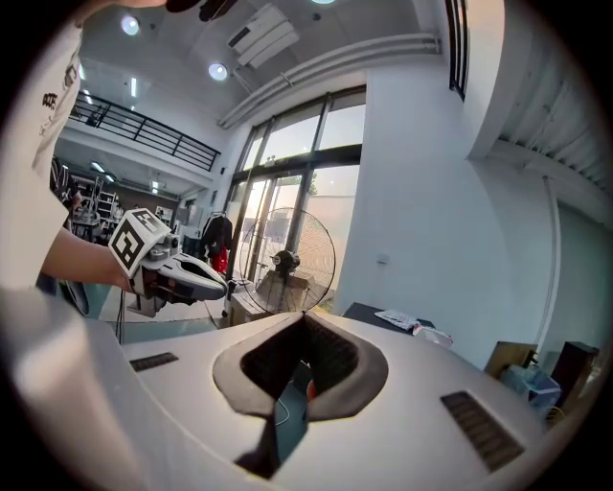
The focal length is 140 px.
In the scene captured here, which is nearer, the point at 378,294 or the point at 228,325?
the point at 378,294

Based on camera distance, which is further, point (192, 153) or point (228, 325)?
point (192, 153)

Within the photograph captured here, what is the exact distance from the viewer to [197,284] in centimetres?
17.1

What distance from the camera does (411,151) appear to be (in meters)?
1.18

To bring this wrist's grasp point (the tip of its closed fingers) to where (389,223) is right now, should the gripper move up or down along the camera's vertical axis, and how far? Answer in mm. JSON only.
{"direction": "up", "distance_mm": 228}

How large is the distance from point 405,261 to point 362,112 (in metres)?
2.55

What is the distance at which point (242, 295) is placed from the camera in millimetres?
1522

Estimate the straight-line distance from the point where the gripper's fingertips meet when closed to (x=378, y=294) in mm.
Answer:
1377

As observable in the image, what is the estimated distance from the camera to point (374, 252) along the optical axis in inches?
51.10

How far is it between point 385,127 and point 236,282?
2.65m

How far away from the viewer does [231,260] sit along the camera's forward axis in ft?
9.82

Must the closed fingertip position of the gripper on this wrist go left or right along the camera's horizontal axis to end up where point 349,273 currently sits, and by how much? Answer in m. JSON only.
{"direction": "right", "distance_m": 0.436}

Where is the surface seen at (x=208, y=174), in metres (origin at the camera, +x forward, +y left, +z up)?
(3.811, 3.088, 2.154)

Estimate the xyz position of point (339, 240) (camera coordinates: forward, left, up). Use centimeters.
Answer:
(189.7, -44.4, 2.8)

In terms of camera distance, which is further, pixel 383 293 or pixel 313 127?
pixel 313 127

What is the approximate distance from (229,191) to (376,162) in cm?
375.6

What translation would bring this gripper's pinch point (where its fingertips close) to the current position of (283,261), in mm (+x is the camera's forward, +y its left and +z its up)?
(927, 161, -85)

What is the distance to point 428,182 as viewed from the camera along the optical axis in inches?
42.75

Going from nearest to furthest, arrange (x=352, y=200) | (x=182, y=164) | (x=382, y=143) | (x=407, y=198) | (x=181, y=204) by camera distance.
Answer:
(x=407, y=198), (x=382, y=143), (x=352, y=200), (x=182, y=164), (x=181, y=204)

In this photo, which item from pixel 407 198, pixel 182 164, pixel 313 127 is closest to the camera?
pixel 407 198

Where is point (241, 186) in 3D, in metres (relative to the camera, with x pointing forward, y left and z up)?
(3.431, 1.664, 1.443)

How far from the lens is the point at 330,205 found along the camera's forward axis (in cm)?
203.8

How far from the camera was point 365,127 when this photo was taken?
148.5cm

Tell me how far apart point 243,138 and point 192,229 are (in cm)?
314.8

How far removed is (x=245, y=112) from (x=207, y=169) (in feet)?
7.07

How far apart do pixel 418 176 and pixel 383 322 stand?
135.5cm

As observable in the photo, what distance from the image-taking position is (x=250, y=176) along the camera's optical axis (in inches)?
122.88
